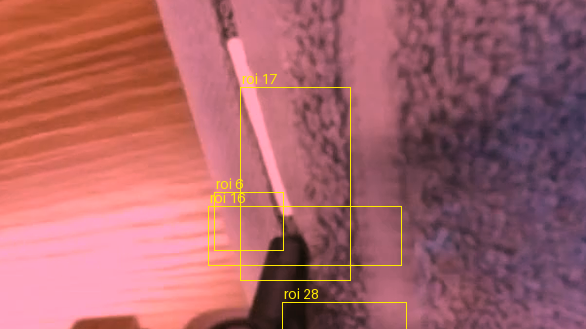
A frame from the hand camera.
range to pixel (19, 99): 0.189 metres
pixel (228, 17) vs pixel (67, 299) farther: pixel (67, 299)
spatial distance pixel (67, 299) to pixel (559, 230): 0.136 metres
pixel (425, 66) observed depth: 0.136 metres
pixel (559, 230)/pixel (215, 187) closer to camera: pixel (559, 230)
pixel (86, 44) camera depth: 0.174 metres
